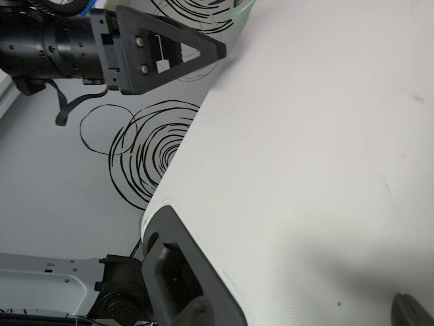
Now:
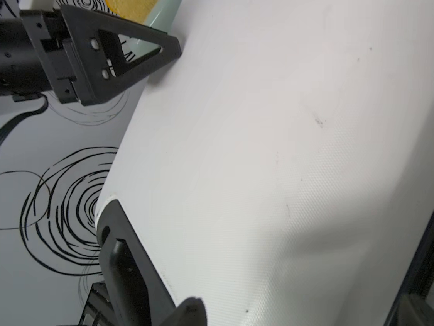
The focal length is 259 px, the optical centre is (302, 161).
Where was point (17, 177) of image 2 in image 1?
[115, 111]
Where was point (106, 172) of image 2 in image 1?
[184, 126]
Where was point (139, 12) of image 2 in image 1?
out of view
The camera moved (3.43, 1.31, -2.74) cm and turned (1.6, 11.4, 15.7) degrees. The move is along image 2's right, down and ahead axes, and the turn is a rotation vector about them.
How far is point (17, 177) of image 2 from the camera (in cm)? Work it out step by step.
Match in image 1: (115, 111)
Lens distortion: small
With the camera's turn undone = (115, 111) rotated by (-1.6, -11.4, -15.7) degrees = (16, 180)
Disparity in y = 180 - 177 = 3 px, too small to triangulate
Estimated depth ~ 57.0 cm
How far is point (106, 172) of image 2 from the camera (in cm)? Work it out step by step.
Match in image 1: (184, 126)
Lens distortion: small
With the camera's turn undone = (184, 126) rotated by (-1.6, -11.4, -15.7) degrees = (110, 174)
Disparity in x = 110 - 106 = 4 px, too small to triangulate
Estimated depth ~ 69.5 cm
